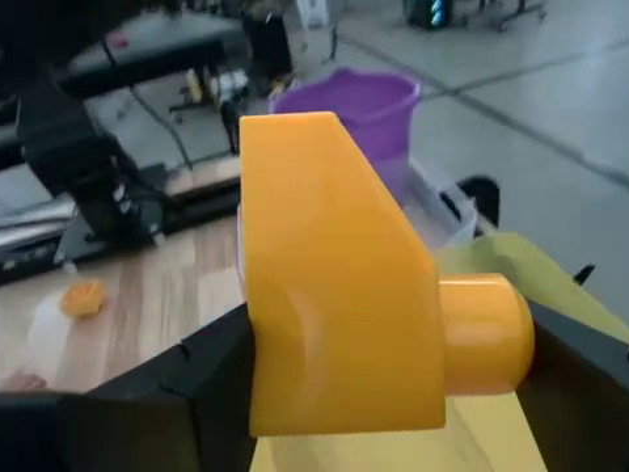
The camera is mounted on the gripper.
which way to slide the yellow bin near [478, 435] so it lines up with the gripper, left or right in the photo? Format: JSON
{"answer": "left"}
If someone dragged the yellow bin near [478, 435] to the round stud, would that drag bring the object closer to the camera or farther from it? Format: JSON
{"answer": "closer"}
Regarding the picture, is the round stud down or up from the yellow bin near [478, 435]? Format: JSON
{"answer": "up"}
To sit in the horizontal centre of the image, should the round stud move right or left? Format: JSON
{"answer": "left"}
